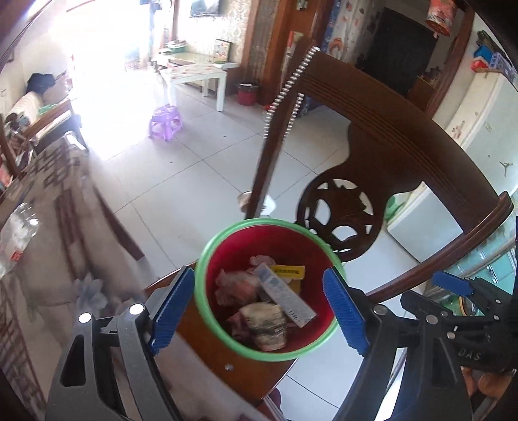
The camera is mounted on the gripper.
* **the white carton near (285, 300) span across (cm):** 4
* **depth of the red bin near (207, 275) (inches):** 11
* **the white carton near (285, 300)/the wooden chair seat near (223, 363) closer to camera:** white carton
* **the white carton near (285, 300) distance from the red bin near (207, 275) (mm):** 144
